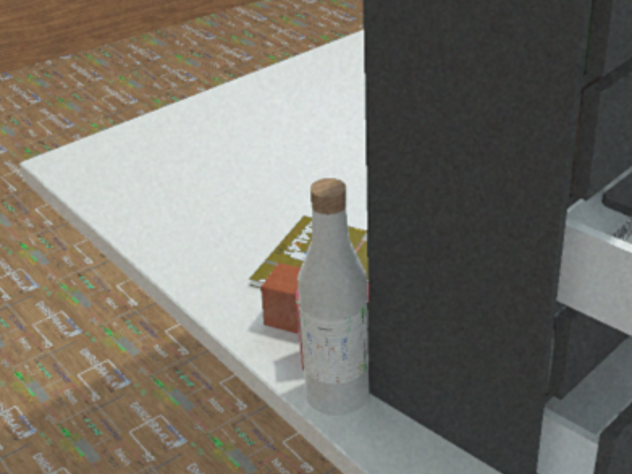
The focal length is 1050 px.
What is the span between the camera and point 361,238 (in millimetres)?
1187

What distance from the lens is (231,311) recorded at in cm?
110.5

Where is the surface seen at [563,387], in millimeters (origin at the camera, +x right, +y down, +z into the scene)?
(192, 117, 826)

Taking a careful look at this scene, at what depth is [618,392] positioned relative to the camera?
3.178 feet

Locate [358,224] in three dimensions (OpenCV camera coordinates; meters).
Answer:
(0.049, -0.015, 1.227)

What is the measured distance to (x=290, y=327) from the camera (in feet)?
3.505

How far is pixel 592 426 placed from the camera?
0.935 meters

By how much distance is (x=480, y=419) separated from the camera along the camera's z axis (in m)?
0.895

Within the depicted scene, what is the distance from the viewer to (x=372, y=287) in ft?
3.009

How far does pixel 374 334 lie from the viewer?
3.107 feet

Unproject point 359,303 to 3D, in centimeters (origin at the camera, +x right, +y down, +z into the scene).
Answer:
(3.8, 5.7, 91.0)

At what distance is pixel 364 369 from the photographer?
96.1cm
